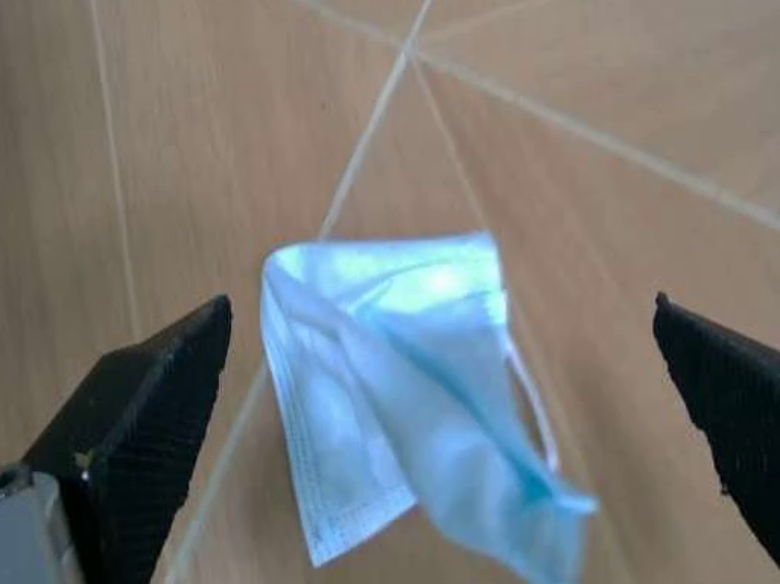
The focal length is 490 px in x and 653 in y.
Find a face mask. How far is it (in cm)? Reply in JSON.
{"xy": [391, 353], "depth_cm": 20.1}
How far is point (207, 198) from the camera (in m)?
0.23
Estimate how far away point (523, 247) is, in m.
0.23
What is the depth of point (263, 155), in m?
0.24
